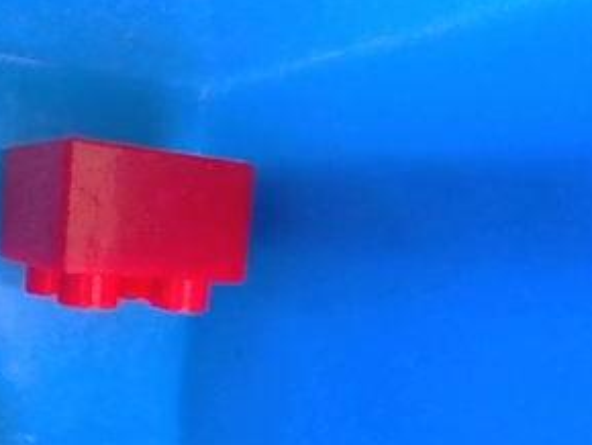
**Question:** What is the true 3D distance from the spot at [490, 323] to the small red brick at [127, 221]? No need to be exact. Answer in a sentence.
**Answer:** The distance separating the spot at [490, 323] and the small red brick at [127, 221] is roughly 5 centimetres.

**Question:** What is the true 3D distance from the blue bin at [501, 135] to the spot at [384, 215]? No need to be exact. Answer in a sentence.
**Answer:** The distance separating the blue bin at [501, 135] and the spot at [384, 215] is roughly 2 centimetres.

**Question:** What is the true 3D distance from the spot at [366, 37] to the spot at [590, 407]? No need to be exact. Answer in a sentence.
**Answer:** The distance separating the spot at [366, 37] and the spot at [590, 407] is roughly 6 centimetres.

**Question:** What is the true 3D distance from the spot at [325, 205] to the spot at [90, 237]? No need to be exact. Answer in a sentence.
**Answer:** The distance separating the spot at [325, 205] and the spot at [90, 237] is roughly 4 centimetres.

